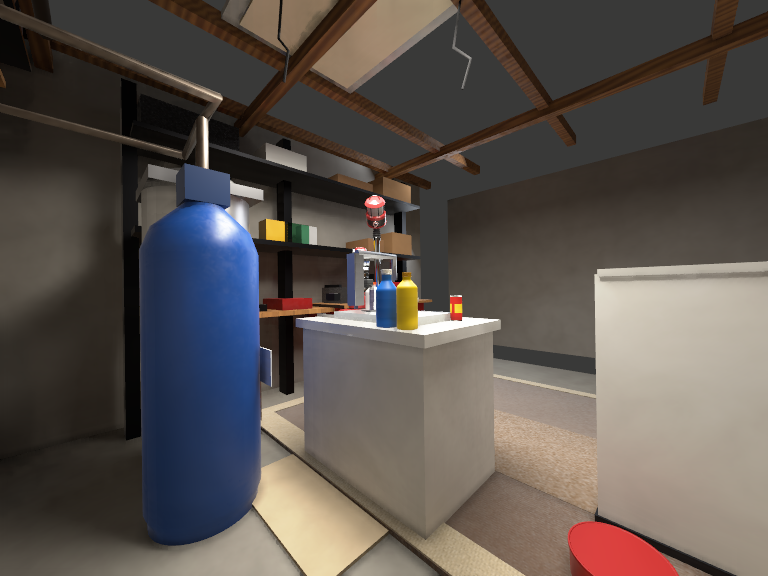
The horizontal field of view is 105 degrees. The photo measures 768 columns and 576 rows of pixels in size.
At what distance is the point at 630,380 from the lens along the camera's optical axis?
1130mm

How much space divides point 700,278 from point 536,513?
1.115 metres

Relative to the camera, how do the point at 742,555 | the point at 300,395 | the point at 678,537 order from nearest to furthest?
the point at 742,555 → the point at 678,537 → the point at 300,395

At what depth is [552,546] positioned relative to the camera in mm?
1097

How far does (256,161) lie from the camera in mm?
2385

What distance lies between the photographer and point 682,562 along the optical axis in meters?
1.027

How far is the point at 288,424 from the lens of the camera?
2.101 meters

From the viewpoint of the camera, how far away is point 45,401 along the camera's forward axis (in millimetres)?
1906

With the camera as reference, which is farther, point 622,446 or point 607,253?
point 607,253

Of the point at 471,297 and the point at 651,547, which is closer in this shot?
the point at 651,547

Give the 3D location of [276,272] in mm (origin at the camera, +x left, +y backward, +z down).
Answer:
(1105, -3014, -159)

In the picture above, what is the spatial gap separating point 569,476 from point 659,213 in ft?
12.153

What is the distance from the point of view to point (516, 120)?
2673 millimetres

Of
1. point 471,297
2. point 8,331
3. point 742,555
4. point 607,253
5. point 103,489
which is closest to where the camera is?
point 742,555

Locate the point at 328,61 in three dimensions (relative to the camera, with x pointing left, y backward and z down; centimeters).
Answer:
(37.8, -199.8, -154.3)

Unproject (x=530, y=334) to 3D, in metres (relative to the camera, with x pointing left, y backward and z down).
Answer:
(-2.320, -4.645, 0.737)

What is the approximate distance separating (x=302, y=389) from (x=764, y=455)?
9.496ft

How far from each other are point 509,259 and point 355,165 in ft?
9.516

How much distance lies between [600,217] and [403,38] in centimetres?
361.4

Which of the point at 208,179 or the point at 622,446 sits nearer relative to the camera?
the point at 622,446

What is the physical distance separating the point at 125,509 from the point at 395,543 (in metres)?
1.255

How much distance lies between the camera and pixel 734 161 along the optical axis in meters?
3.160

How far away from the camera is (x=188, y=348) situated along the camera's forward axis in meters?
1.154
